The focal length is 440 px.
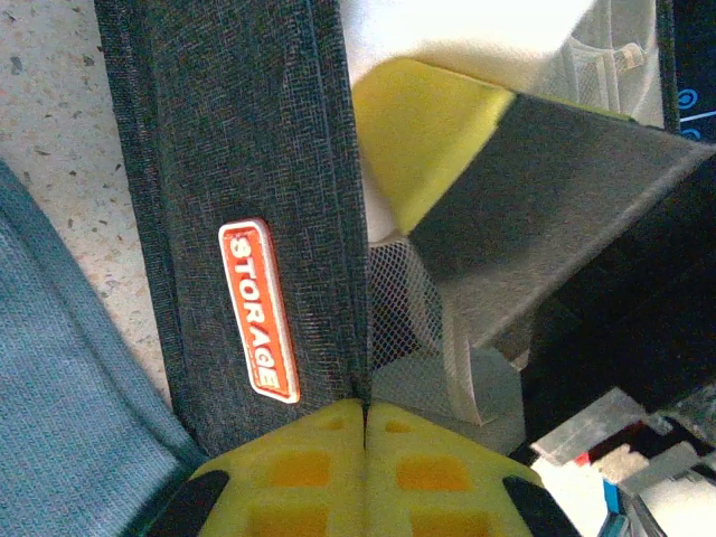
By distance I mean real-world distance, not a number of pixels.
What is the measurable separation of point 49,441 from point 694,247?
0.574 feet

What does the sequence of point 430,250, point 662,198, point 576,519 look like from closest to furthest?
point 662,198 → point 430,250 → point 576,519

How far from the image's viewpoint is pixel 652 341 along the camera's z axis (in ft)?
0.29

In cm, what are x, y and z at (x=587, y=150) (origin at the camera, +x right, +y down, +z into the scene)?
(4.3, -2.2, 8.0)

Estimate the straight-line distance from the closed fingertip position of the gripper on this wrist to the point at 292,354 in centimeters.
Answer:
2.4

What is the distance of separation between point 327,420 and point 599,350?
0.06 metres

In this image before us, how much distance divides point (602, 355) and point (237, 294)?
0.09m

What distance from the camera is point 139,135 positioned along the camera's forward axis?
14.2cm

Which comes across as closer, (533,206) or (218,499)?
(218,499)

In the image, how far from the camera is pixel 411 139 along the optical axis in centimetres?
9.8

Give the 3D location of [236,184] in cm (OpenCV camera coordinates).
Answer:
(-3.0, -2.1, 10.7)

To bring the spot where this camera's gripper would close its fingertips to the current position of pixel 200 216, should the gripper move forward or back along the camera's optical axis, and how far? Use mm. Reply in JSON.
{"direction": "forward", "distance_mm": 25}

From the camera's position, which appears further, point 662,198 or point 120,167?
point 120,167

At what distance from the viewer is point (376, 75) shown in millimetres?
101

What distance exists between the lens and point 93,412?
136mm

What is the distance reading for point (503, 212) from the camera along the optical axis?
0.295 ft

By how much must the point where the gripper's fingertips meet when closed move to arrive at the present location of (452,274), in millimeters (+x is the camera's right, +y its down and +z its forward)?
(20, -33, 6)

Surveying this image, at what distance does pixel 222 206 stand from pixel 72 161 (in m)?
0.07

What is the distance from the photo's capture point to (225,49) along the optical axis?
10.1 cm

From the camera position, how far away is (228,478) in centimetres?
6.1

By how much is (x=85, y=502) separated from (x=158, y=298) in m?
0.07

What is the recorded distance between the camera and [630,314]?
0.323ft

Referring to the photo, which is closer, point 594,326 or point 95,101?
point 594,326

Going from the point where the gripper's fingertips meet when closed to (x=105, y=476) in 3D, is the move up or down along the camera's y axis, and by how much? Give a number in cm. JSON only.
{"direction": "down", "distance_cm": 3.2}

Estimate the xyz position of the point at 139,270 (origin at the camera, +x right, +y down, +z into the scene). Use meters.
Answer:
(-0.077, 0.001, 0.152)

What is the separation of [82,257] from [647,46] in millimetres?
362

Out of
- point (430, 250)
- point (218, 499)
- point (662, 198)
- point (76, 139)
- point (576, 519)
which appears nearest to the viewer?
point (218, 499)
